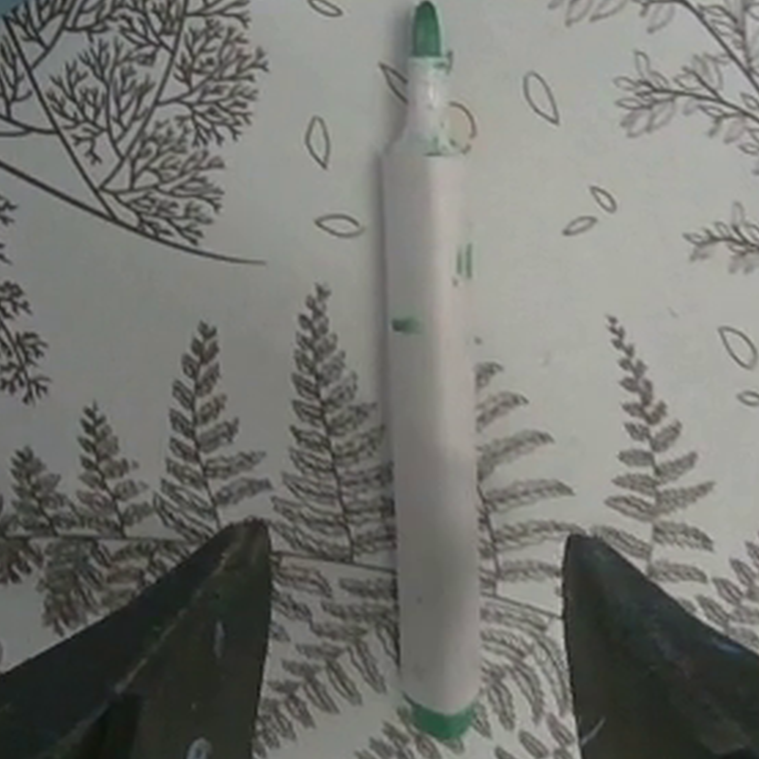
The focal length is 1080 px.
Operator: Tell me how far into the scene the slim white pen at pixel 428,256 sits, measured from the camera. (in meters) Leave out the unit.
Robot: 0.152
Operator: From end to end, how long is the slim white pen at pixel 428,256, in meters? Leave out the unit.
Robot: 0.114
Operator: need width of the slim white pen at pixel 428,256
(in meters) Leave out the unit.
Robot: 0.013
